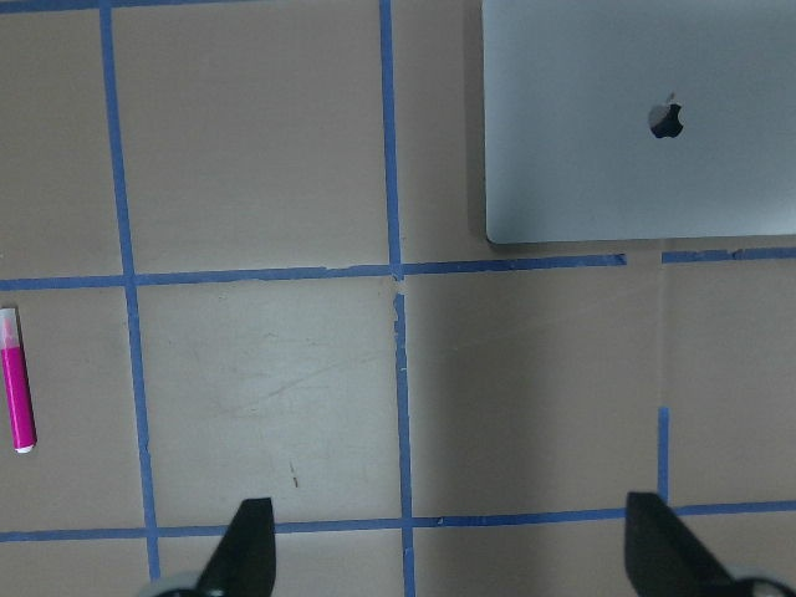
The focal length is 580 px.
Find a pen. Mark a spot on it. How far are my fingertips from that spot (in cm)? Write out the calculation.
Where the fingertips would meet: at (446, 507), depth ≈ 16.0 cm
Pen: at (16, 381), depth ≈ 51.9 cm
Ahead = object depth − fingertip depth = 51.9 − 16.0 = 35.9 cm
Right of the fingertips ≈ -36.0 cm
Down from the fingertips ≈ 1.5 cm
Straight-line distance = √(ahead² + right² + down²) = √(35.9² + (-36.0)² + 1.5²) = 50.9 cm
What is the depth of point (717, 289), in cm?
51.9
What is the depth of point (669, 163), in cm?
49.8
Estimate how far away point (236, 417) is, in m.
0.532
